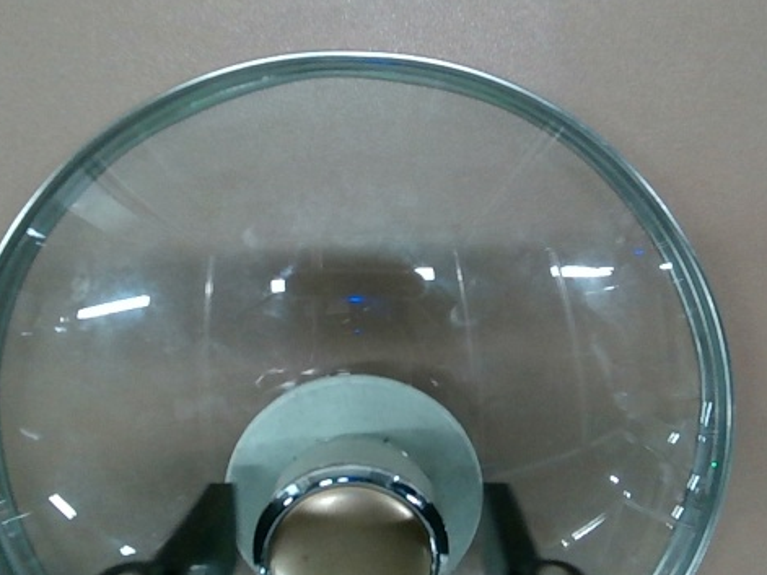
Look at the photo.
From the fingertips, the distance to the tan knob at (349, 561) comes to 2.3cm.
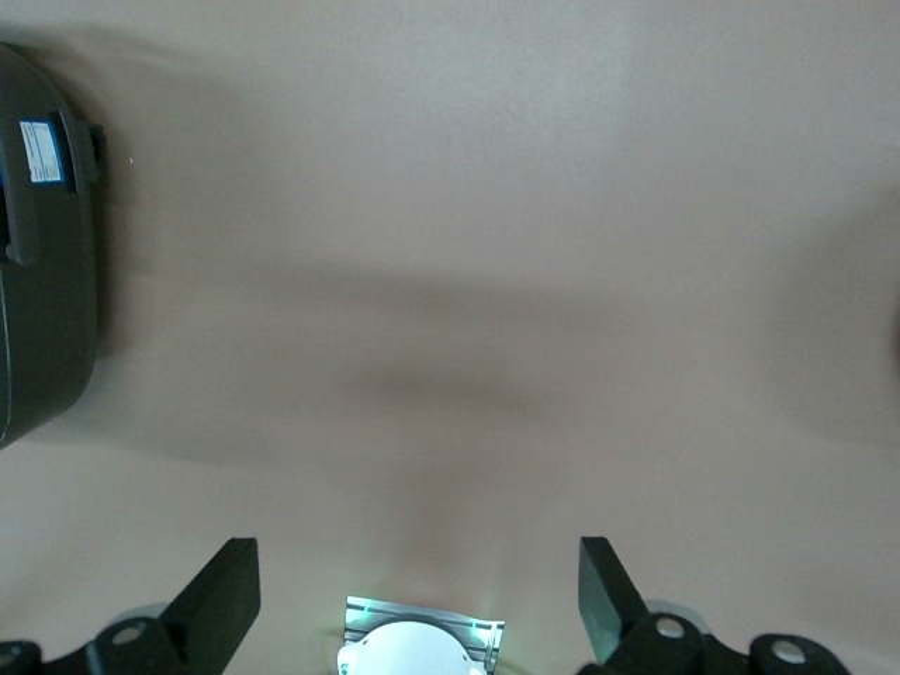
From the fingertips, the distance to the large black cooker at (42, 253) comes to 41.7cm.
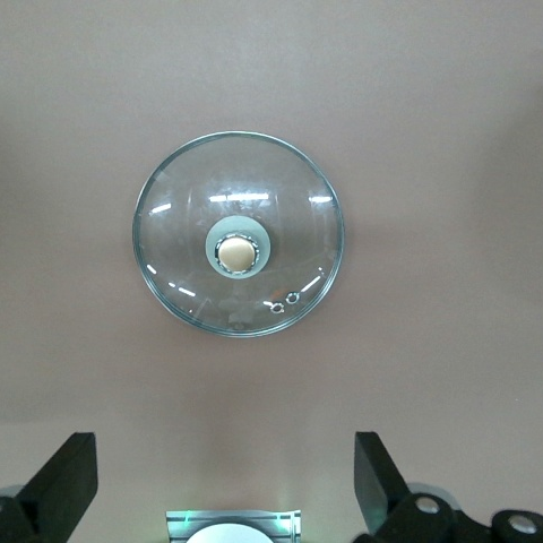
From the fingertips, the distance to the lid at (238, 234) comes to 33.2cm.
